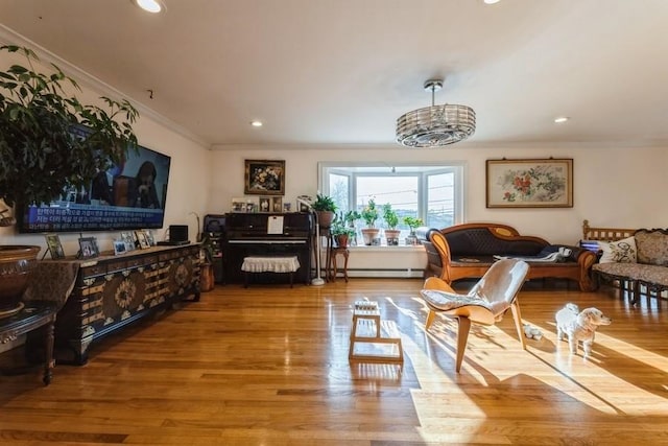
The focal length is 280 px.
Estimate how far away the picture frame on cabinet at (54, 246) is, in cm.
215.0
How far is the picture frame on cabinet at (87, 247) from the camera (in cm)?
226.0
